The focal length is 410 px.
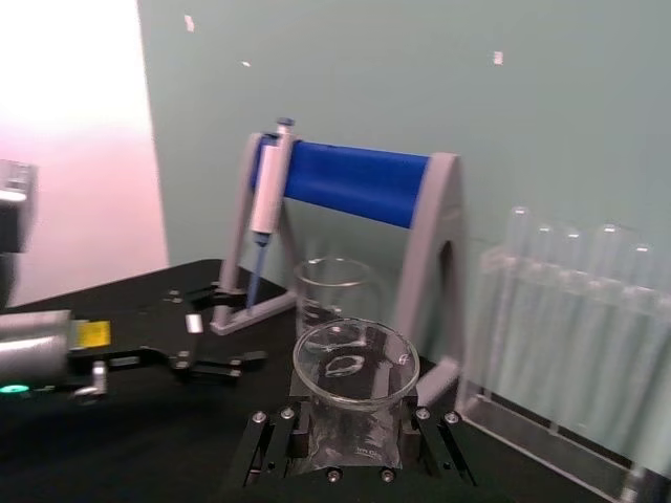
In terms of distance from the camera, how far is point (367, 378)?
0.166 meters

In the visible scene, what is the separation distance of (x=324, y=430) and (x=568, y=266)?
0.289m

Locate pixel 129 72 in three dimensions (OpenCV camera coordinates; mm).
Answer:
(-447, -394, 901)

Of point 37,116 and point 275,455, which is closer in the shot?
point 275,455

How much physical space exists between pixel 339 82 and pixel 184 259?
0.656 m

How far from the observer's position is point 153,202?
3.355 feet

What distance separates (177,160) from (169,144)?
1.98 inches

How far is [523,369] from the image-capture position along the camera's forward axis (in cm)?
44.6

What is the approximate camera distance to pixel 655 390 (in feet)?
1.192

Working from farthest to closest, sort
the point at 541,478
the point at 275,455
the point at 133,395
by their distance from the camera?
the point at 133,395, the point at 541,478, the point at 275,455

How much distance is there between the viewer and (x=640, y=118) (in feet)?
1.074

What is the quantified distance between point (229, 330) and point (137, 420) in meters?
0.181

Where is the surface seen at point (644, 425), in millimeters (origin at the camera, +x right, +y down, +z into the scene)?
(285, 160, 375)

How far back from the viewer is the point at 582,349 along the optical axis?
398 millimetres

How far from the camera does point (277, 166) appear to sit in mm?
484

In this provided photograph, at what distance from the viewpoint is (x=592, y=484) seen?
0.357 meters

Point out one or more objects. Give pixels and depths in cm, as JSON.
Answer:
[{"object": "pipette", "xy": [264, 200], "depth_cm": 49.1}]

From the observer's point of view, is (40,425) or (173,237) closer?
(40,425)
